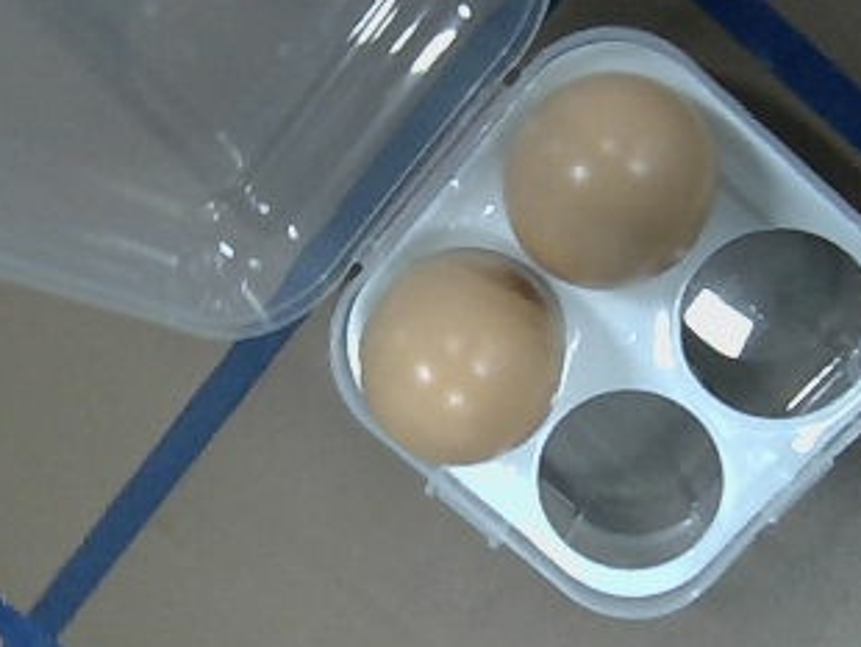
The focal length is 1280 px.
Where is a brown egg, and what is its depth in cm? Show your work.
Location: (462, 342)
Endpoints: (462, 251), (462, 462)
Apparent size = 462 - 251 = 211 px
Actual size ~ 4.3 cm
Depth = focal length * actual size / apparent size = 1280 * 4.3 / 211 = 26.1 cm
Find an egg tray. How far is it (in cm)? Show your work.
Location: (673, 451)
Endpoints: (441, 156), (794, 498)
Apparent size = sqrt((794 - 441)**2 + (498 - 156)**2) = 492 px
Actual size ~ 10.5 cm
Depth = focal length * actual size / apparent size = 1280 * 10.5 / 492 = 27.3 cm
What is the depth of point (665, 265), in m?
0.25
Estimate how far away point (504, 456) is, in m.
0.28
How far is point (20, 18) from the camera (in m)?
0.30
